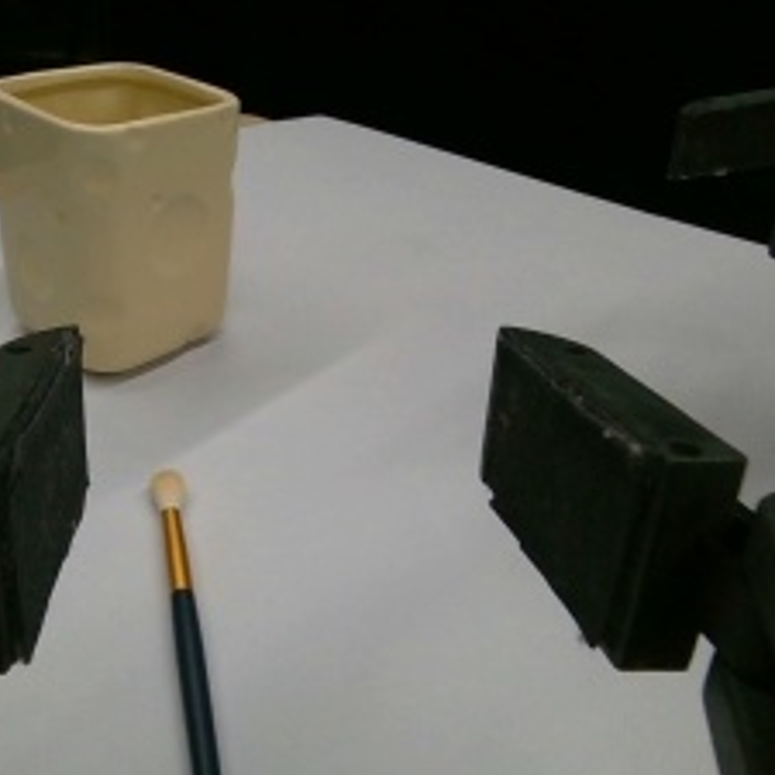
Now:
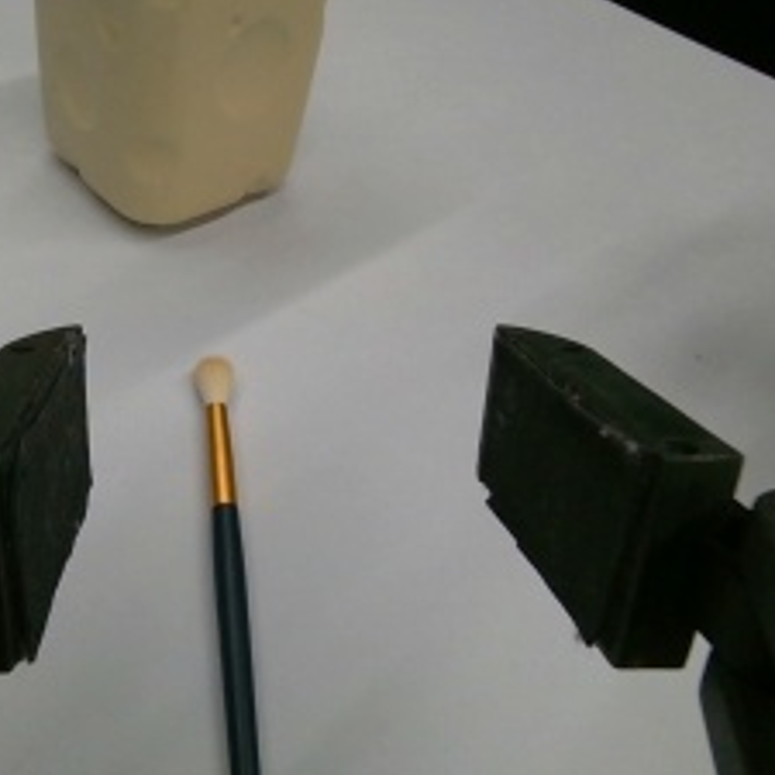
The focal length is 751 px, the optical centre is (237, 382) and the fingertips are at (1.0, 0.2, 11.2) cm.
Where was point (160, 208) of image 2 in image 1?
[113, 357]
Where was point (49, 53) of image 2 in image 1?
[10, 242]
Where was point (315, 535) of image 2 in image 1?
[267, 611]
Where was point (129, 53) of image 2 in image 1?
[74, 230]
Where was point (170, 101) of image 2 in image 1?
[111, 265]
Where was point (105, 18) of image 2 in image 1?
[51, 206]
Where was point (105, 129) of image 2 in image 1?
[60, 296]
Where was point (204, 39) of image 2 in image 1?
[134, 214]
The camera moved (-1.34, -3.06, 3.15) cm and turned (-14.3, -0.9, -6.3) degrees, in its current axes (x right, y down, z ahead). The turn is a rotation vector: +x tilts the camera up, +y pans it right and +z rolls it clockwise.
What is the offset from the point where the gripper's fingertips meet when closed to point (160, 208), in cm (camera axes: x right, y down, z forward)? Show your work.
In image 1: (113, 357)
Lens distortion: small
With the camera's turn undone = (113, 357) rotated by (14.3, 0.9, 6.3) degrees = (134, 151)
Disparity in y = 151 − 208 = -57 px
Pixels from centre = 151 − 382 = -231 px
Depth = (focal length × move down − pixels from centre × move ahead) / disparity = (751 × (-3.06) − (-231) × 3.15) / (-57) = (-2298.06 − (-727.65)) / (-57) = -1570.41 / (-57) = 27.6 cm
Right of the camera = (x − centre x) × depth / focal length = (160 − 237) × 27.6 / 751 = -2.8 cm
Down from the camera = (y − centre y) × depth / focal length = (208 − 382) × 27.6 / 751 = -6.4 cm
Offset = (right, down, depth) − fingertips = (-2.8, -6.4, 27.6) − (1.0, 0.2, 11.2) = (-3.8, -6.6, 16.4) cm
Would closing now pinch that exact spot? no
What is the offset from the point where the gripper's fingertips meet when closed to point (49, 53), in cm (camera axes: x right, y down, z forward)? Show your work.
In image 1: (10, 242)
Lens distortion: small
With the camera's turn undone = (10, 242) rotated by (14.3, 0.9, 6.3) degrees = (33, 9)
Disparity in y = 9 − 53 = -44 px
Pixels from centre = 9 − 382 = -373 px
Depth = (focal length × move down − pixels from centre × move ahead) / disparity = (751 × (-3.06) − (-373) × 3.15) / (-44) = (-2298.06 − (-1174.95)) / (-44) = -1123.11 / (-44) = 25.5 cm
Right of the camera ≈ -6.4 cm
Down from the camera ≈ -11.3 cm
Offset = (right, down, depth) − fingertips = (-6.4, -11.3, 25.5) − (1.0, 0.2, 11.2) = (-7.4, -11.5, 14.3) cm
Would closing now pinch that exact spot? no
